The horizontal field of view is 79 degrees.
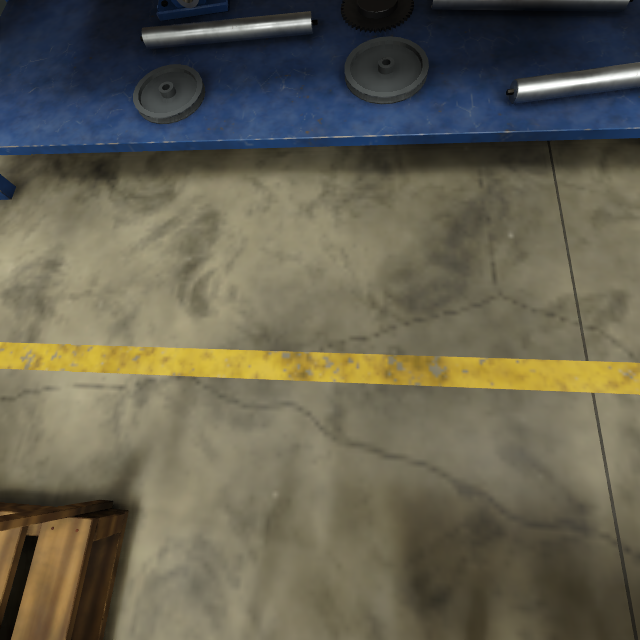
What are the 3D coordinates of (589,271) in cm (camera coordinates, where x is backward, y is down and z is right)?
(-92.7, -11.7, 65.0)

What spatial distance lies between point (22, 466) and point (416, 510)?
903mm

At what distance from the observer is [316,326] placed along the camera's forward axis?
0.947m

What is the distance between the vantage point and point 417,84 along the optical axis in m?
0.889

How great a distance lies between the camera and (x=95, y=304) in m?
1.028

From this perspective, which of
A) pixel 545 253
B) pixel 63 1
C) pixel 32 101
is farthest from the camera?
pixel 63 1

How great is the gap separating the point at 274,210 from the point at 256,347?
0.397 meters

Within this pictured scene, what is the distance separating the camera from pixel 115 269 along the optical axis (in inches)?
41.70

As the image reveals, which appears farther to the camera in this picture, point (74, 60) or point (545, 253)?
point (74, 60)

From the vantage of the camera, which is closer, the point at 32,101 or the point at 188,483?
the point at 188,483

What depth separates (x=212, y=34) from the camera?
1.001 m

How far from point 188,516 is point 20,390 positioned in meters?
0.547

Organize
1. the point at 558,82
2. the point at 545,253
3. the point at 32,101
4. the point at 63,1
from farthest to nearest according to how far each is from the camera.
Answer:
the point at 63,1 → the point at 32,101 → the point at 545,253 → the point at 558,82

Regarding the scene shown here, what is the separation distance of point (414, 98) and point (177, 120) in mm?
575

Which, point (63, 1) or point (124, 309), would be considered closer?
point (124, 309)

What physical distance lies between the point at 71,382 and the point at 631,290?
4.496 ft

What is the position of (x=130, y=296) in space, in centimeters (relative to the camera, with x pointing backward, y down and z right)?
(-102.6, -6.3, -50.6)

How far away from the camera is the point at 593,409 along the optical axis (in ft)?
2.701

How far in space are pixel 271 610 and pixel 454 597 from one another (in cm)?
35.6

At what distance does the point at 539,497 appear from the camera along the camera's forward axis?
2.551ft

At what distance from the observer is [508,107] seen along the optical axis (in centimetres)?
86.7

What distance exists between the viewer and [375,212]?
1041 millimetres

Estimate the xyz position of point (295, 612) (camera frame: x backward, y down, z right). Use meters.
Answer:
(-0.752, 0.572, -0.048)
